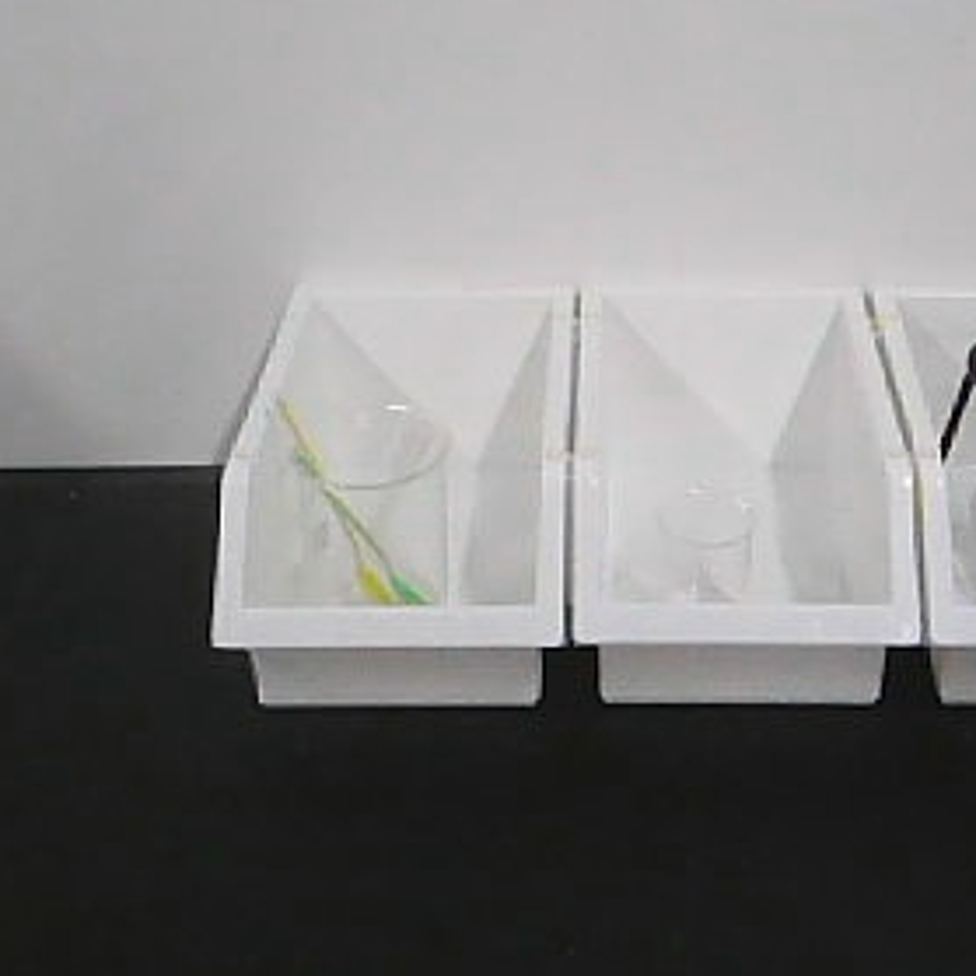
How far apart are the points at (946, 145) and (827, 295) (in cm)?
10.4
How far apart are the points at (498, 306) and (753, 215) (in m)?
0.148
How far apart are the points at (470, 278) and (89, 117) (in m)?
0.217
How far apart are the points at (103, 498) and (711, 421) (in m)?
0.342
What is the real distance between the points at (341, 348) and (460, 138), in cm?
13.5
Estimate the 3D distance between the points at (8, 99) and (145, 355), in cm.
15.7
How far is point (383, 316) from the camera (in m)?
0.937
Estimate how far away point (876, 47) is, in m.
0.886
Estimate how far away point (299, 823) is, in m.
0.740
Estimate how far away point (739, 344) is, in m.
0.943
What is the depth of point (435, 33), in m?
0.884
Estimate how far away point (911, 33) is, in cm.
88.3
